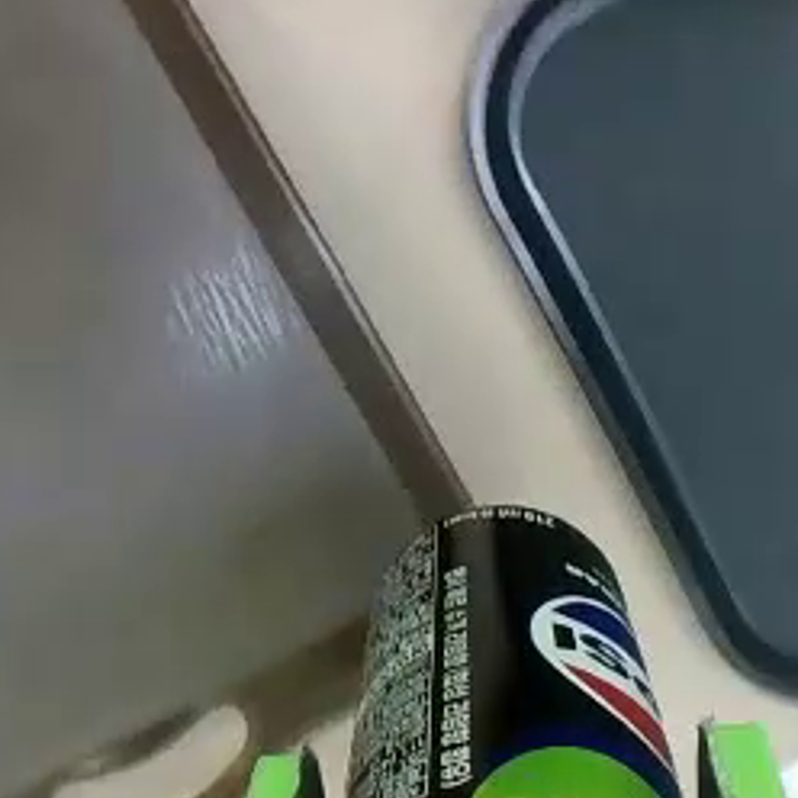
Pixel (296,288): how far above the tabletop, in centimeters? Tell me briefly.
Its height is 0.0 cm.

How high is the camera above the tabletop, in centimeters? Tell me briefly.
The camera is at 36.0 cm.

